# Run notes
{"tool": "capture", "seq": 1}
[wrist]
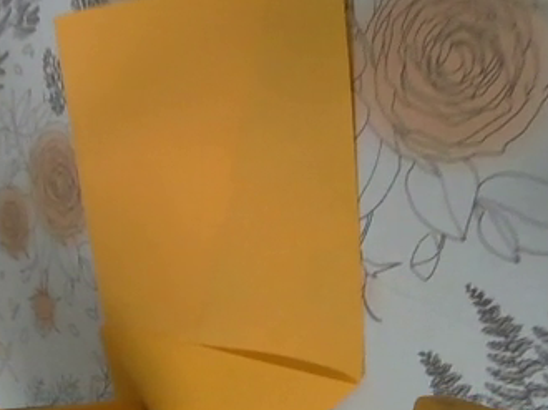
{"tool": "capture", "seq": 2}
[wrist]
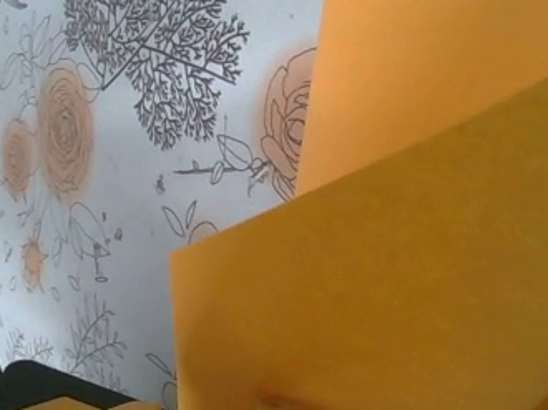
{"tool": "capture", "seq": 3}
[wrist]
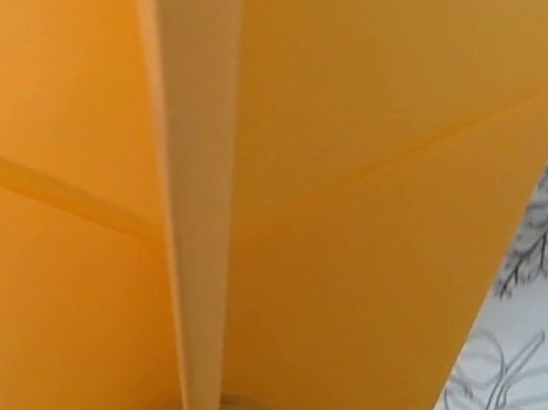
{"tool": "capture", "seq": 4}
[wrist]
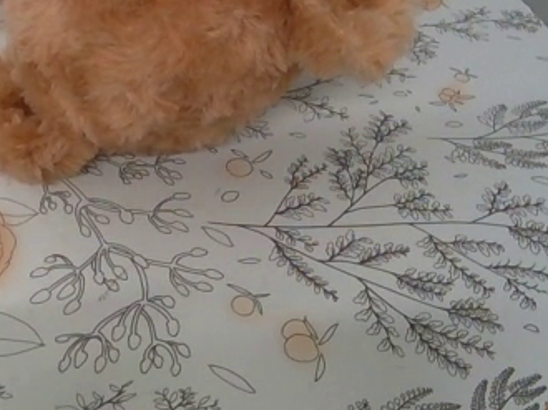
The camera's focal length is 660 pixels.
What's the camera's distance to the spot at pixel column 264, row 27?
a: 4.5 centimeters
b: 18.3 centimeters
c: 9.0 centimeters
b
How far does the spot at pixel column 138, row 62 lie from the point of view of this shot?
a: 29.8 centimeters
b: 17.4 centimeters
b
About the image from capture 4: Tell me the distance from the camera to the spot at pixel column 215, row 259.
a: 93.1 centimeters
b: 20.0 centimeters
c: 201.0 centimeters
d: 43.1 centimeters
b
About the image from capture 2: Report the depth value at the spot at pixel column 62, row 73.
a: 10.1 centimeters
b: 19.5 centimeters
b
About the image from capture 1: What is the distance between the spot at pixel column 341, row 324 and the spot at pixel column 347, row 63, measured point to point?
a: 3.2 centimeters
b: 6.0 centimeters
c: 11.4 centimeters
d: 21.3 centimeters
b
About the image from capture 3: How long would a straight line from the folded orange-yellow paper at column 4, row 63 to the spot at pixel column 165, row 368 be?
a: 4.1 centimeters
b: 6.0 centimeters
a
